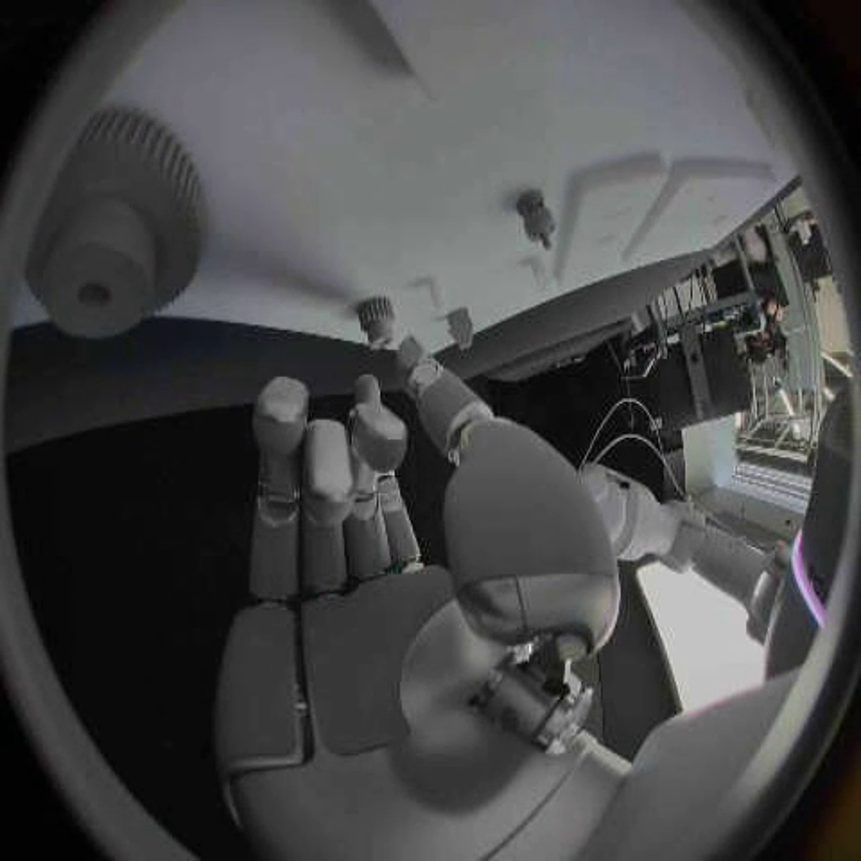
<question>Planning a pinch grasp on the small toothed gear at pixel x=375, y=314: how wide is it?</question>
<answer>2.0cm</answer>
<question>Where along the depth axis is the small toothed gear at pixel x=375, y=314, counting from the camera?</question>
<answer>13.2cm</answer>
